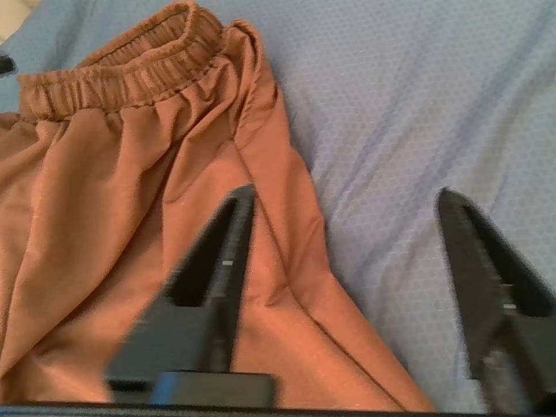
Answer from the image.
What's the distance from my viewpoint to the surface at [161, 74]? 31.2cm
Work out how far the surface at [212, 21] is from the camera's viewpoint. 31.2cm
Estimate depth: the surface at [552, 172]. 25.0cm
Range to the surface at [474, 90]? 28.5cm
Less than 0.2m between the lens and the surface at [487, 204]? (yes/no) No
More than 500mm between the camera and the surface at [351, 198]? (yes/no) No
